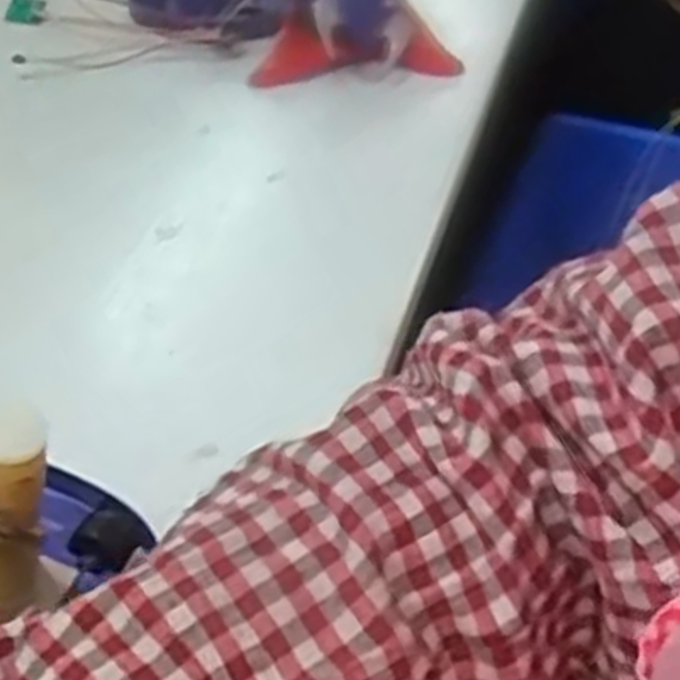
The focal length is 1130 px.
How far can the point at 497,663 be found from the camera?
281 millimetres

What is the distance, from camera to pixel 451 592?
10.98 inches

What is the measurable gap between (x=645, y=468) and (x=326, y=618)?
8.2 cm

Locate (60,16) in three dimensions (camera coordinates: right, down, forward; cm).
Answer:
(-18.0, -20.8, 71.2)

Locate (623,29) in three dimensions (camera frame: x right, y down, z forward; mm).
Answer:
(303, -336, 1251)

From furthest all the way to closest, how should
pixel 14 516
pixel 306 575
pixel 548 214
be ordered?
pixel 548 214
pixel 14 516
pixel 306 575

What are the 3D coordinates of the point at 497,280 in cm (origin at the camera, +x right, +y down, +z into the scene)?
(11.8, -4.5, 86.9)

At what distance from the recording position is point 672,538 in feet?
0.916

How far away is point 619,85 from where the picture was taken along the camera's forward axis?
1277 millimetres

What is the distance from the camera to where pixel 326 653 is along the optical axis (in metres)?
0.264

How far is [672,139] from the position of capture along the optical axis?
0.862 metres

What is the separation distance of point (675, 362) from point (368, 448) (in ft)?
0.250

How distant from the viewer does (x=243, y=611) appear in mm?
265

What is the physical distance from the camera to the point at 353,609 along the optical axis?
0.266m

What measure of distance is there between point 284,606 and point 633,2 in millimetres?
1111

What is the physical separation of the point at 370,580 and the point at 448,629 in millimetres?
29

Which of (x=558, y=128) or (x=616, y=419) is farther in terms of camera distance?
(x=558, y=128)

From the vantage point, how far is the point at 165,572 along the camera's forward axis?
0.267 meters

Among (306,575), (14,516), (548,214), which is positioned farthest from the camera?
(548,214)

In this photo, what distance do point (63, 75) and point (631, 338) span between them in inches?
19.20

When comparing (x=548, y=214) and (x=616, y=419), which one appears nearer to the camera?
(x=616, y=419)

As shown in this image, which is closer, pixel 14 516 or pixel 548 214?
pixel 14 516

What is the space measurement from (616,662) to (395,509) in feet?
0.260
